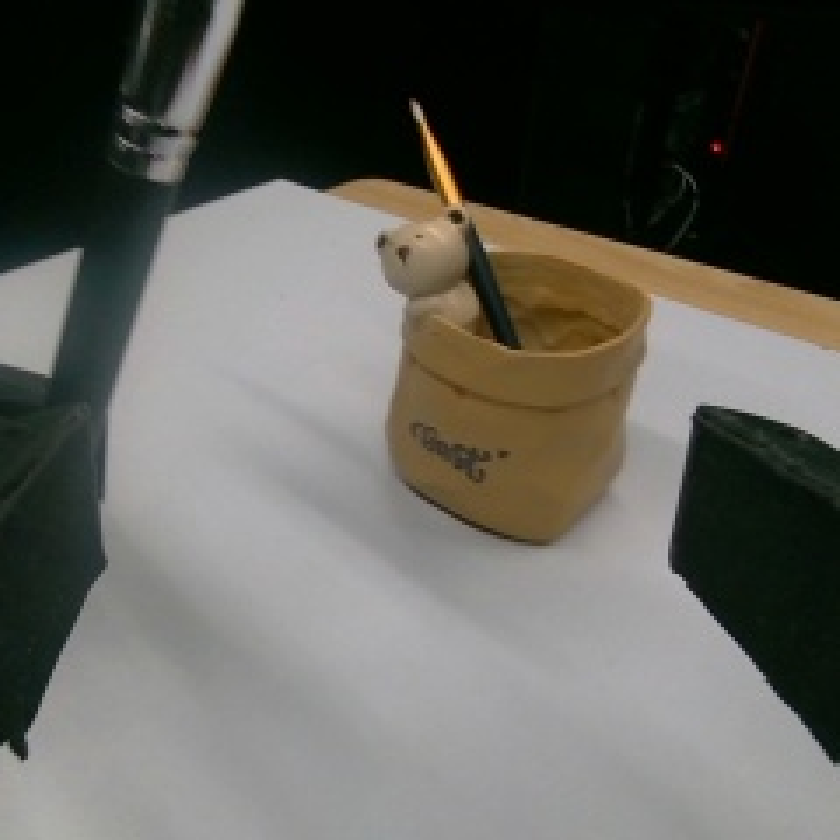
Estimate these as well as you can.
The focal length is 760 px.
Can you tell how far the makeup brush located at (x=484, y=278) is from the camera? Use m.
I'd estimate 0.262 meters.

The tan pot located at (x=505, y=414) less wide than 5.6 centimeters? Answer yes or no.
no

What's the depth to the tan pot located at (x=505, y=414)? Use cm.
Estimated at 23.4 centimeters.

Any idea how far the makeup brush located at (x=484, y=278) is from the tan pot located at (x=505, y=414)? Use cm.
Around 5.5 centimeters.

